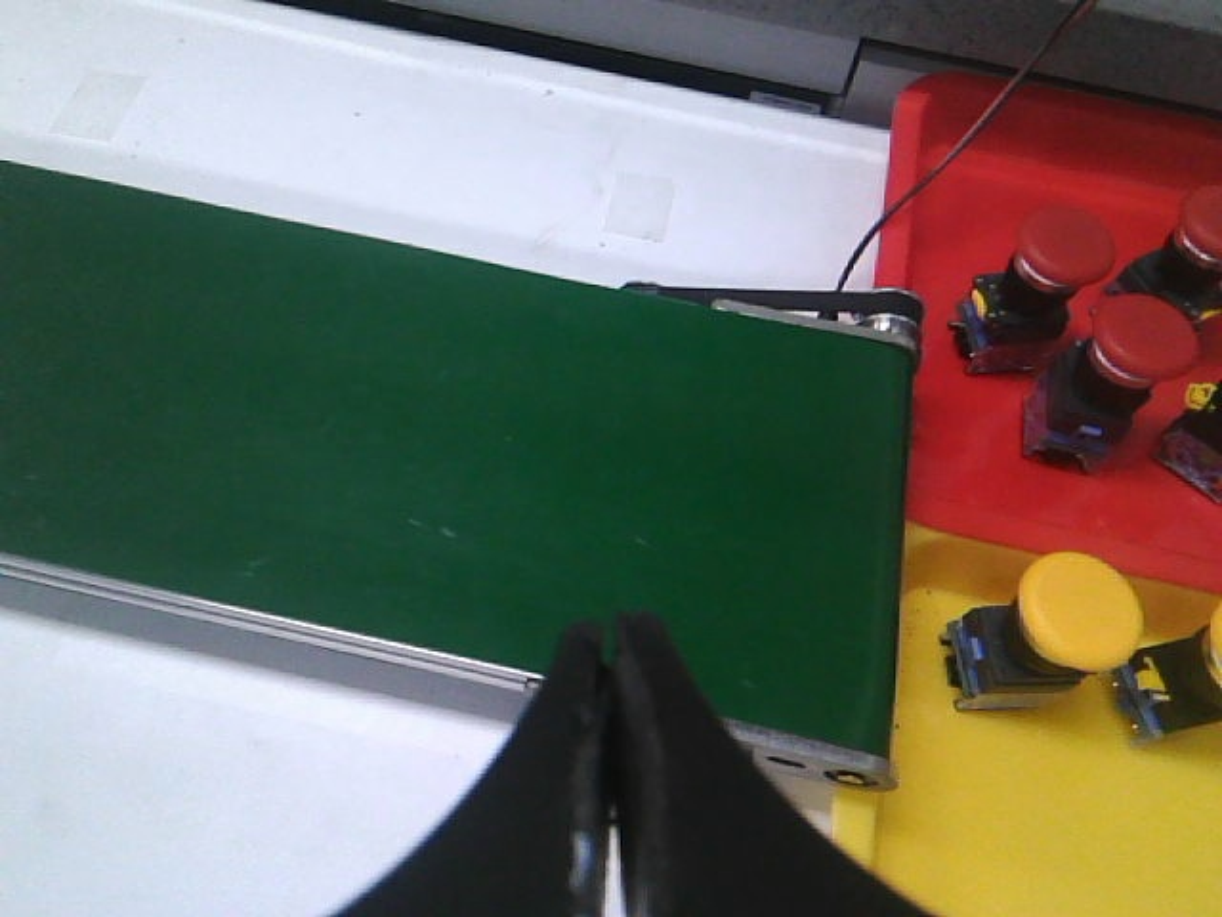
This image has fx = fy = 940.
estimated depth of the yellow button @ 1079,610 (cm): 29.4
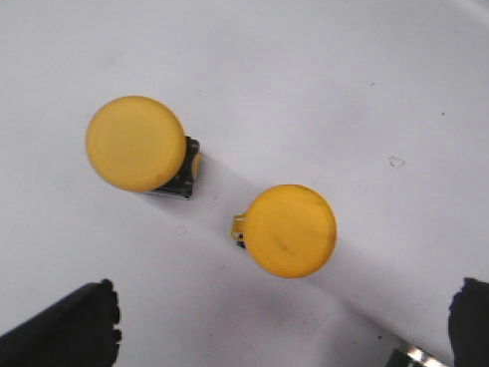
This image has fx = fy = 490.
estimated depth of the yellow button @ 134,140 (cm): 19.2
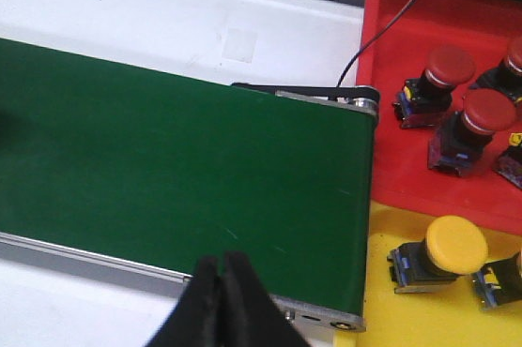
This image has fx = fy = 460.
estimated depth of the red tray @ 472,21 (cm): 46.9
